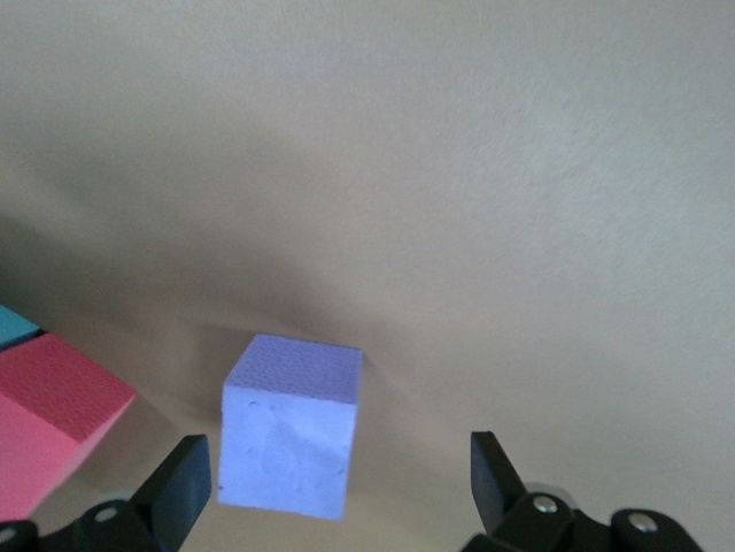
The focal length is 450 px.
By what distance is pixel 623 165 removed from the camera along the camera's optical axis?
0.219 meters

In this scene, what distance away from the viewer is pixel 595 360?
0.807 feet

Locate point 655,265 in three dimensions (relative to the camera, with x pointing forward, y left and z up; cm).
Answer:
(23.2, -15.0, 0.7)

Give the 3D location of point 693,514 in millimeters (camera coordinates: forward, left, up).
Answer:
(270, -198, -145)

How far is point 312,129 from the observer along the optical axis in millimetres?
217

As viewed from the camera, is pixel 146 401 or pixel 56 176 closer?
pixel 56 176

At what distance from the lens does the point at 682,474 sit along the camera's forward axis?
26.3 centimetres

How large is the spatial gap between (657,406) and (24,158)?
0.367 metres

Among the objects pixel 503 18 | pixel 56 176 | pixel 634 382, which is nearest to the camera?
pixel 503 18

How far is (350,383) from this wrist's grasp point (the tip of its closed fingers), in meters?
0.044

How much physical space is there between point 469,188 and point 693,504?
239mm

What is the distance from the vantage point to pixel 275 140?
0.719 ft

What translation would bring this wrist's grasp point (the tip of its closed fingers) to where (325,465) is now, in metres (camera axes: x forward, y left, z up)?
(0.029, 0.009, -0.022)

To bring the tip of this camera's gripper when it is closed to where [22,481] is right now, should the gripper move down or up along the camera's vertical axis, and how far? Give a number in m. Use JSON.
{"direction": "down", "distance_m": 0.032}

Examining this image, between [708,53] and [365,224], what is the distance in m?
0.179

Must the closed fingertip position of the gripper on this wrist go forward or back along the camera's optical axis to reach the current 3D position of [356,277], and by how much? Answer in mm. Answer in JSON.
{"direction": "forward", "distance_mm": 73}

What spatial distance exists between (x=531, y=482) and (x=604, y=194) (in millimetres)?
172

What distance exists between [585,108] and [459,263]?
0.096m

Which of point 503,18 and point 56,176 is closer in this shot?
point 503,18

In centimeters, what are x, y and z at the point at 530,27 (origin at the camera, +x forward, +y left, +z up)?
(20.4, -7.4, 11.6)

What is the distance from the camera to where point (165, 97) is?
21.5 centimetres

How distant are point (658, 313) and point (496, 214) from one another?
106 millimetres

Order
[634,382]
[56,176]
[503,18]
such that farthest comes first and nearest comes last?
[634,382]
[56,176]
[503,18]

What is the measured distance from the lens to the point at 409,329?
0.243 meters

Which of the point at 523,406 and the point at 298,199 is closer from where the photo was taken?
the point at 298,199

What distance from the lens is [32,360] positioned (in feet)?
0.726

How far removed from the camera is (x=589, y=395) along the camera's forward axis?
0.251 metres
